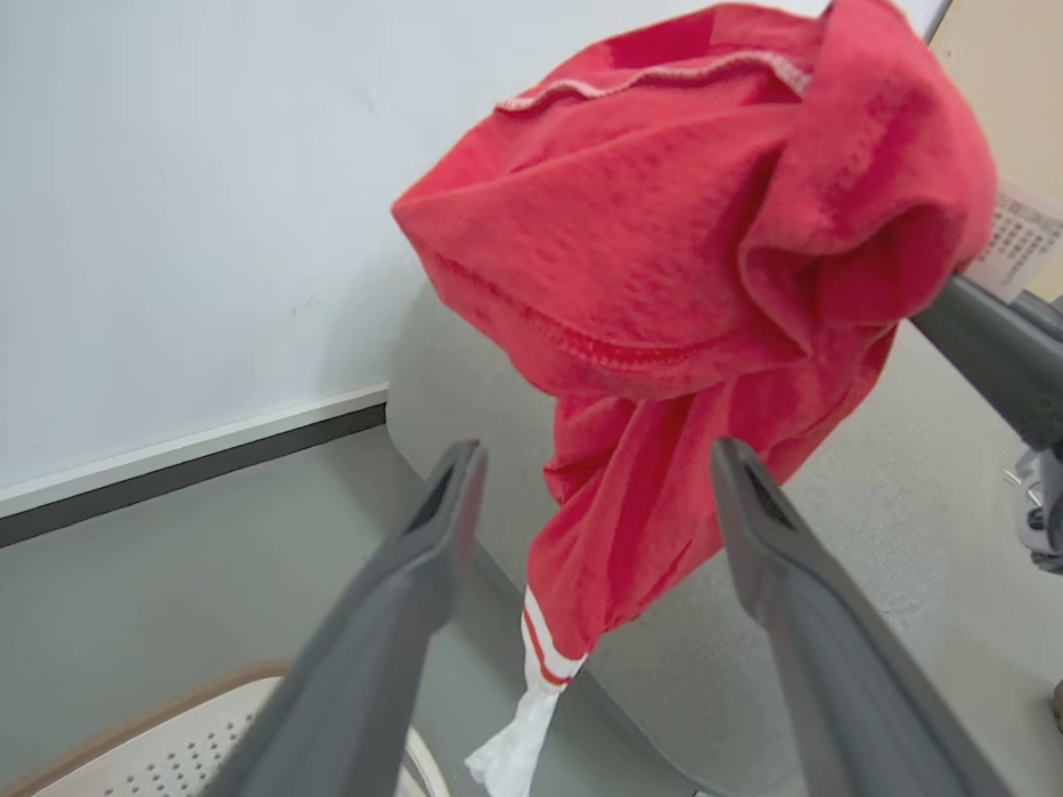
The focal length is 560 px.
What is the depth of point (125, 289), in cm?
48.3
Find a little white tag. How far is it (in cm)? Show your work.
Position in the image: (1036, 222)
Endpoints: (997, 296), (1041, 196)
Apparent size = sqrt((1041 - 997)^2 + (296 - 196)^2) = 109 px
Actual size: about 2.6 cm
Distance = focal length * actual size / apparent size = 560 * 2.6 / 109 = 13.4 cm
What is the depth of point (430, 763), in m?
0.357
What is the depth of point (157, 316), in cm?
51.5
